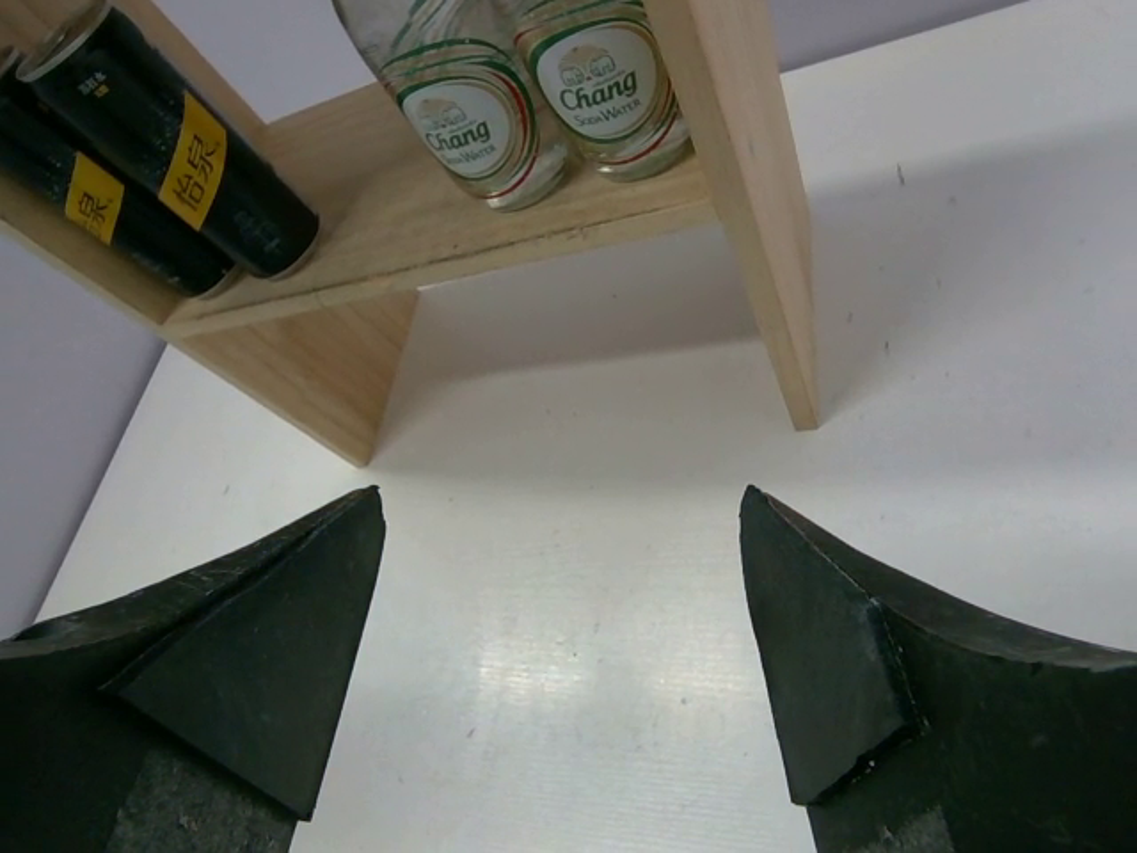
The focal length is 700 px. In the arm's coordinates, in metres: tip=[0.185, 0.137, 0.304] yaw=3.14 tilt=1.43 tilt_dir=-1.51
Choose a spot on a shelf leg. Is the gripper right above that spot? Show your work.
Shelf leg: at (716, 43)
Going straight down, the gripper lands at: (802, 715)
Error right in the image ≈ 0.044 m, after correcting for the viewing angle (in raw pixels, the point is left of the landing spot)
Error up in the image ≈ 0.198 m
Image right, in the arm's axes = (cos(yaw), sin(yaw)) = (cos(3.14), sin(3.14)) = (-1.000, 0.002)
Image up, in the arm's axes = (-sin(yaw), cos(yaw)) = (-0.002, -1.000)
Move = error right * image right + error up * image up = 0.044 * (-1.000, 0.002) + 0.198 * (-0.002, -1.000) = (-0.044, -0.198) m
New position = tip + move = (0.185, 0.137) + (-0.044, -0.198) = (0.141, -0.061) m
Length of the move = sqrt((-0.044)^2 + (-0.198)^2) = 0.203 m
Lined up (within 0.02 m)? 0.203 >= 0.02, so no
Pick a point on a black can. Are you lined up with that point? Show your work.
Black can: at (96, 71)
Going straight down, the gripper lands at: (802, 715)
Error right in the image ≈ -0.214 m
Error up in the image ≈ 0.233 m
Image right, in the arm's axes = (cos(yaw), sin(yaw)) = (cos(3.14), sin(3.14)) = (-1.000, 0.002)
Image up, in the arm's axes = (-sin(yaw), cos(yaw)) = (-0.002, -1.000)
Move = error right * image right + error up * image up = -0.214 * (-1.000, 0.002) + 0.233 * (-0.002, -1.000) = (0.214, -0.233) m
New position = tip + move = (0.185, 0.137) + (0.214, -0.233) = (0.399, -0.096) m
Length of the move = sqrt(0.214^2 + (-0.233)^2) = 0.316 m
Lined up (within 0.02 m)? 0.316 >= 0.02, so no
